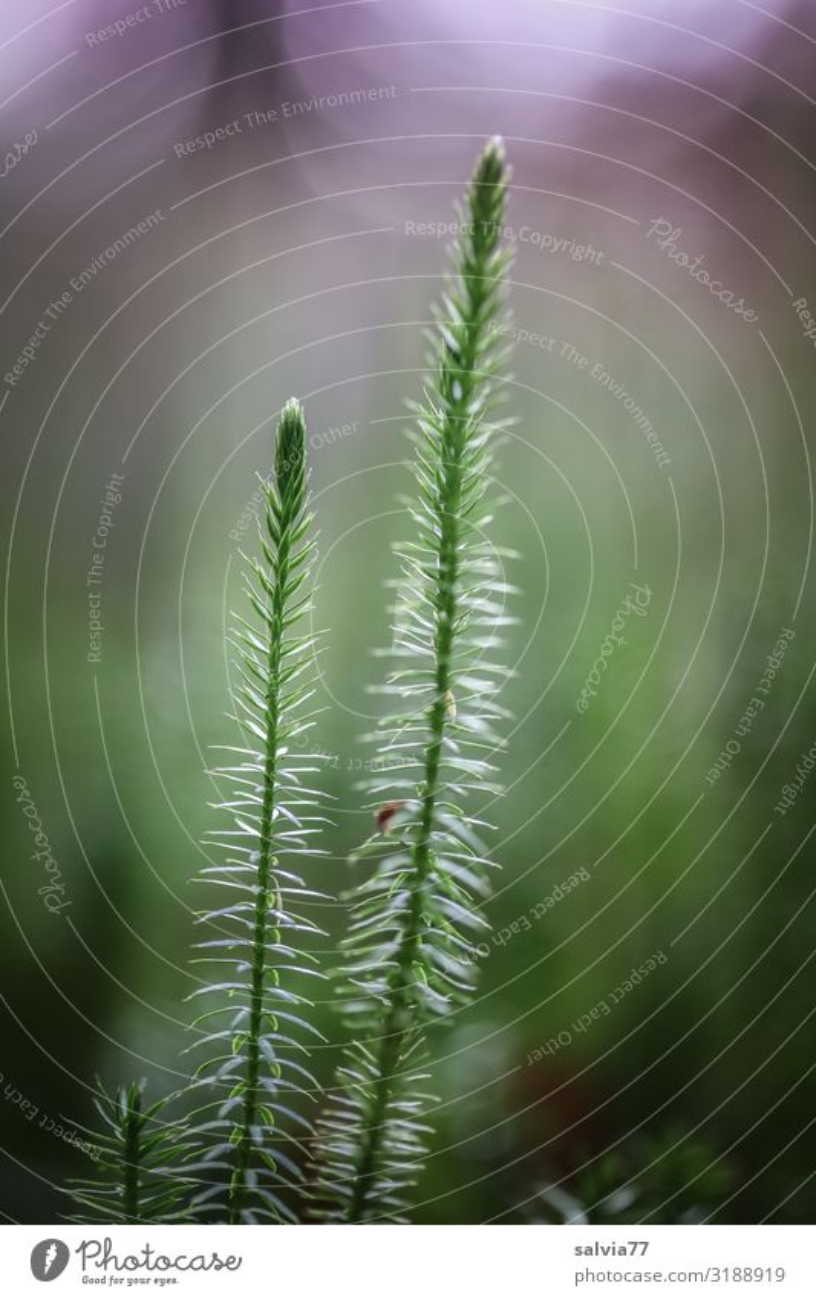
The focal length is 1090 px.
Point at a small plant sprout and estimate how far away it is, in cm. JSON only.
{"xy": [427, 752], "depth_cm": 11.7}
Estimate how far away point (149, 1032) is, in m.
0.174
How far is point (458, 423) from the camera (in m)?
0.106
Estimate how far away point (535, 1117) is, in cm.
17.0
